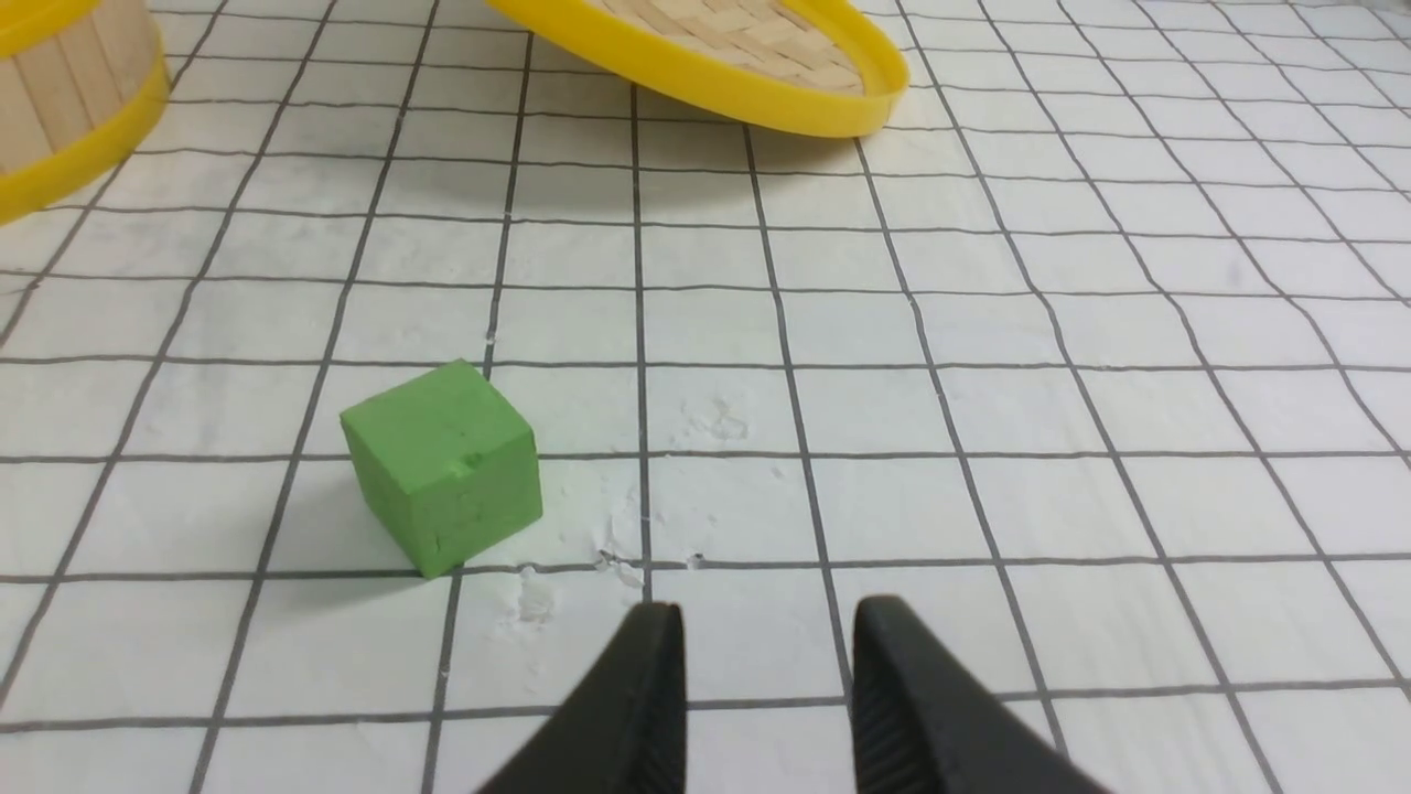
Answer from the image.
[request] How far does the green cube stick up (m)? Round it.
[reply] 0.04
